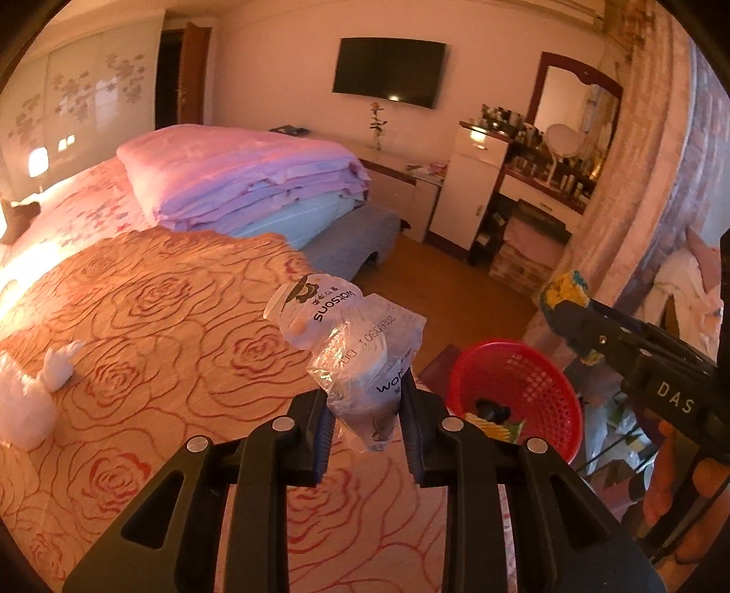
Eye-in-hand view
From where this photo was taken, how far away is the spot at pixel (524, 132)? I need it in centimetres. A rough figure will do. 125 cm
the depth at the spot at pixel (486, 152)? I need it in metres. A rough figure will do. 1.20 m
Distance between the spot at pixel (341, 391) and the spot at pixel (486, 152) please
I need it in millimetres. 1510 mm
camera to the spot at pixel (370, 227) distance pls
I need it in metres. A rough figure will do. 1.14 m
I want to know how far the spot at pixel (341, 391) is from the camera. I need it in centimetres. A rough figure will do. 9 cm
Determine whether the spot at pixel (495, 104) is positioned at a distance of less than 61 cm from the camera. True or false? false
